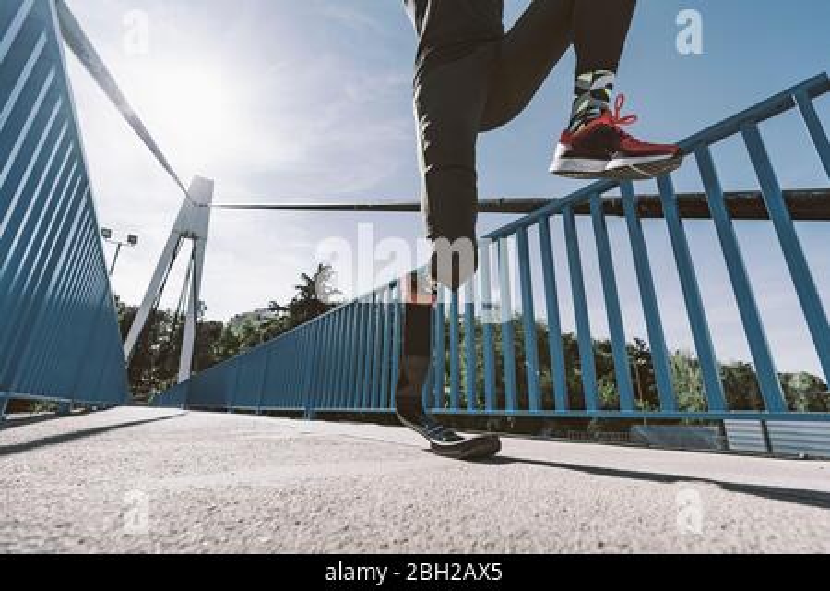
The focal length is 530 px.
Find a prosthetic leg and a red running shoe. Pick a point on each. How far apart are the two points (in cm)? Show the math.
Prosthetic leg: pixel (419, 379), depth ~ 135.2 cm
Red running shoe: pixel (613, 152), depth ~ 128.0 cm
Offset across the image ~ 72.5 cm
Depth offset = 135.2 - 128.0 = 7.2 cm
Straight-line distance = sqrt(offset across the image**2 + depth offset**2) = sqrt(72.5**2 + 7.2**2) = 72.9 cm
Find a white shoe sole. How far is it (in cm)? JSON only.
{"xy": [613, 167], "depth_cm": 126.5}
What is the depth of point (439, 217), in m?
1.317
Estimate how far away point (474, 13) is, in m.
1.438
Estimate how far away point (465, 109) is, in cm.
135.1
